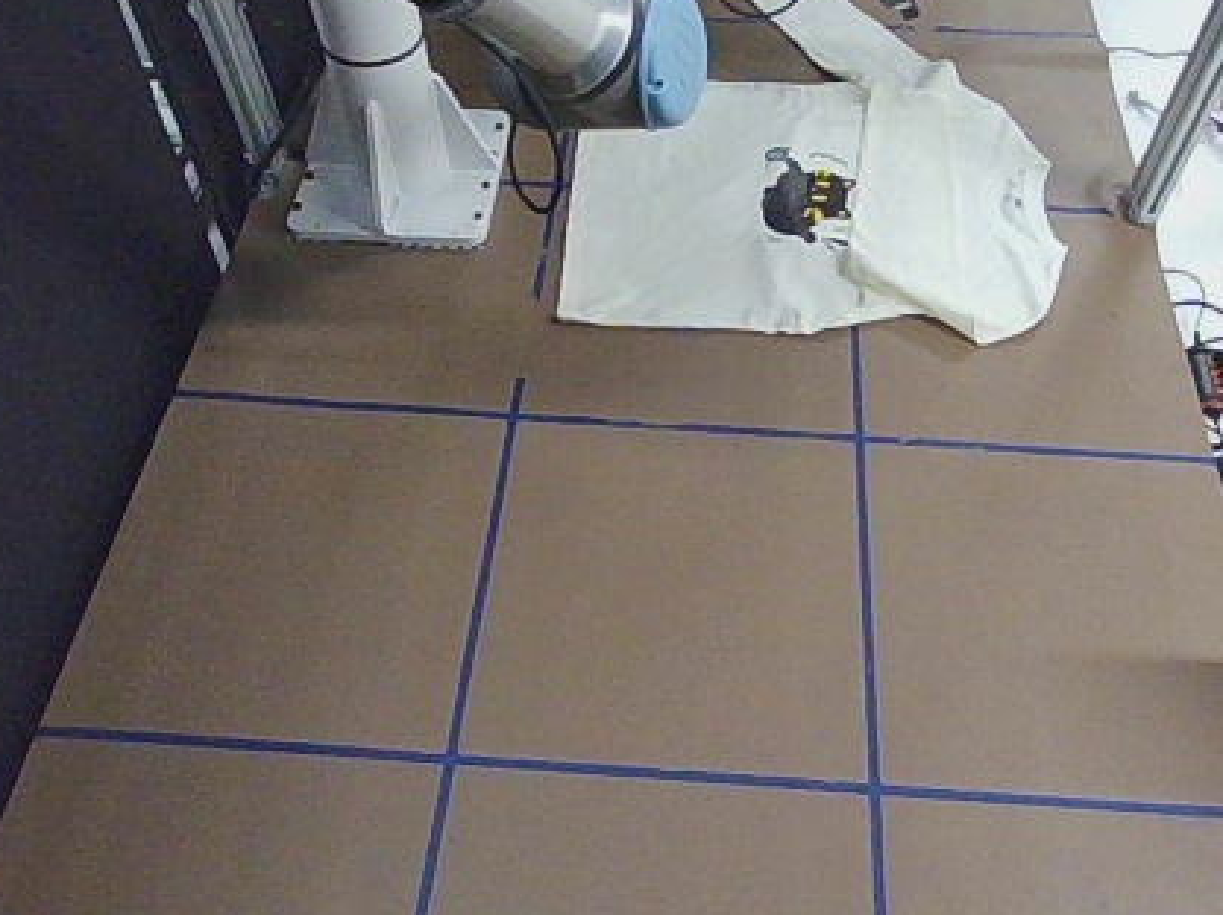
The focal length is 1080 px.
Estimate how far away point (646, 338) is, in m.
1.32
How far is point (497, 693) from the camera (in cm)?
105.9
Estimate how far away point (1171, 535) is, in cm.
116.1
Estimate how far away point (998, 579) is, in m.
1.13
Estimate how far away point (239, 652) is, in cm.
108.5
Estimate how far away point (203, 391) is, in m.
1.27
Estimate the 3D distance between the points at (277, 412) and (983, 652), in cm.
82.6
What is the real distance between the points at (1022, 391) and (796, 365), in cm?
26.7
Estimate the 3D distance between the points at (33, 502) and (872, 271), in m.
0.98
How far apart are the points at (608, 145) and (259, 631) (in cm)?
81.9
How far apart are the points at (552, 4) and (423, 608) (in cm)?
60.0
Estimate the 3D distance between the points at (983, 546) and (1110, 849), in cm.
32.0
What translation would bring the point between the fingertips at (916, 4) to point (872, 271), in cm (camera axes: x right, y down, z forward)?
-6.7, 35.6, -5.1
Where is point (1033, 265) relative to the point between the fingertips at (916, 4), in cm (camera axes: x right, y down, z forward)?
14.5, 34.3, -2.1
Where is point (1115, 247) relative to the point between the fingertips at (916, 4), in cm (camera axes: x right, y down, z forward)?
26.0, 31.6, 0.1
